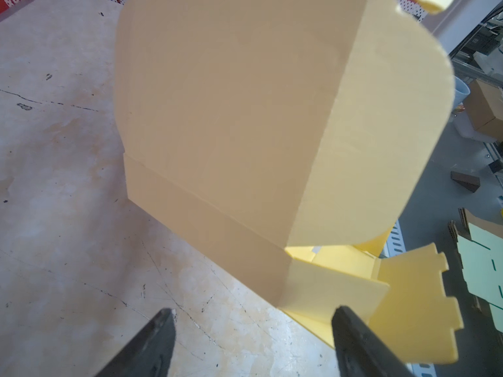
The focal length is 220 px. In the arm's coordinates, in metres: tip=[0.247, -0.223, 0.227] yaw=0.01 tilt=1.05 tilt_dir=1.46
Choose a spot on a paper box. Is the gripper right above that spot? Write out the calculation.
Paper box: pixel (284, 105)
Going straight down, the gripper lands at: (220, 337)
Gap right in the picture ≈ -0.001 m
Gap up in the picture ≈ 0.055 m
Picture right, in the arm's axes = (cos(yaw), sin(yaw)) = (cos(0.01), sin(0.01)) = (1.000, 0.010)
Picture up, in the arm's axes = (-sin(yaw), cos(yaw)) = (-0.010, 1.000)
Move = gap right · picture right + gap up · picture up = -0.001 · (1.000, 0.010) + 0.055 · (-0.010, 1.000) = (-0.002, 0.055) m
Goal = tip + move = (0.247, -0.223) + (-0.002, 0.055) = (0.245, -0.168) m
Length of the move = √((-0.002)² + 0.055²) = 0.055 m
Lined up (within 0.02 m)? 0.055 ≥ 0.02, so no
